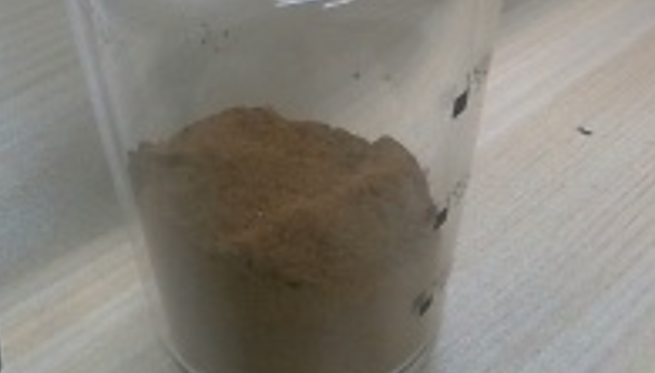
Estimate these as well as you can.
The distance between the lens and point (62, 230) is 16.6 centimeters.
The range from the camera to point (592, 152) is 18.4 centimeters.
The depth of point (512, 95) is 20.1 centimeters.
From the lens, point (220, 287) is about 11.3 centimeters away.
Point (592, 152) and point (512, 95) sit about 2.8 centimeters from each other.
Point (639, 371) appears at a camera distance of 14.0 centimeters.
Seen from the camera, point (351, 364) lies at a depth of 12.6 centimeters.
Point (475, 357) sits 14.2 centimeters from the camera.
